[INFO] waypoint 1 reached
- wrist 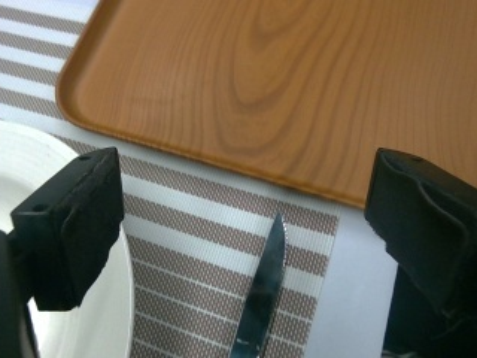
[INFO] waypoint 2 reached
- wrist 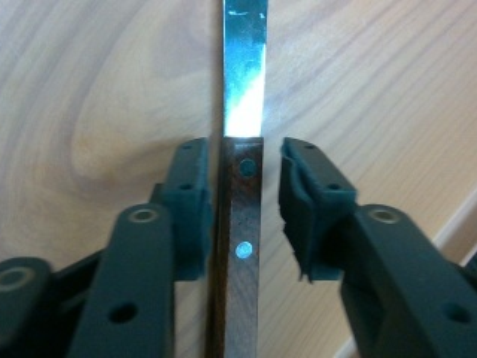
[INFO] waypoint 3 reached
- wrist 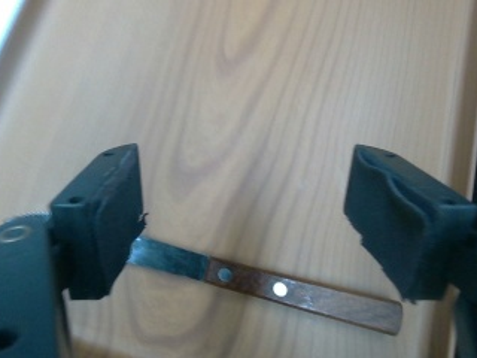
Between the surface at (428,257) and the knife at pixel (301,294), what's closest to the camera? the surface at (428,257)
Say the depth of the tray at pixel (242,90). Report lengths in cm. 19.1cm
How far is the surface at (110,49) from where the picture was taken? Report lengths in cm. 19.0cm
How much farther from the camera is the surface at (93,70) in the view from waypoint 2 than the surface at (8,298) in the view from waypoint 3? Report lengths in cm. 4.1cm
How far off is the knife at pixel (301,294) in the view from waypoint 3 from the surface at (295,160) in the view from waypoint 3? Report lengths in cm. 7.2cm
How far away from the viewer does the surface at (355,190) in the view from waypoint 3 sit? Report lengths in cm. 10.1cm
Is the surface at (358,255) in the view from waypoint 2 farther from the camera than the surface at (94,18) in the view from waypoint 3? no
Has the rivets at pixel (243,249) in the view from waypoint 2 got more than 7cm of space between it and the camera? yes
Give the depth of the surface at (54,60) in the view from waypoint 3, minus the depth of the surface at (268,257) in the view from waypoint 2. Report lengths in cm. 6.0cm
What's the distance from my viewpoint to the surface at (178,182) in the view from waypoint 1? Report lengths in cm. 19.4cm
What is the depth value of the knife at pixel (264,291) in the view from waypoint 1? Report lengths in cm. 16.9cm
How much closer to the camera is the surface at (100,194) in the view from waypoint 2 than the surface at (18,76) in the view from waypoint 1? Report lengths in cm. 12.8cm
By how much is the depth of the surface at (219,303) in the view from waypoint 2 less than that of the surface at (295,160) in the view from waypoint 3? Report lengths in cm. 8.2cm
